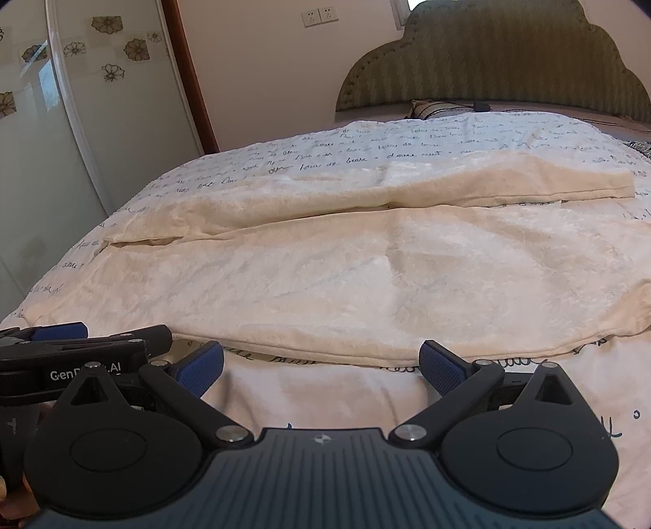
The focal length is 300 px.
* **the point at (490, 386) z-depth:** 3 inches
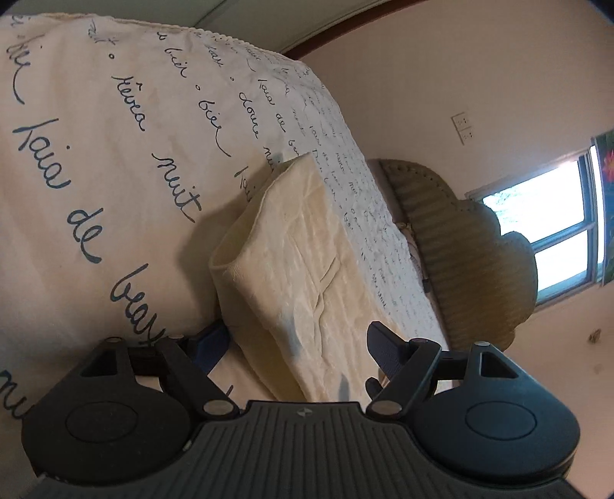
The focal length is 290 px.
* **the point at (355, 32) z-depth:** 46 inches
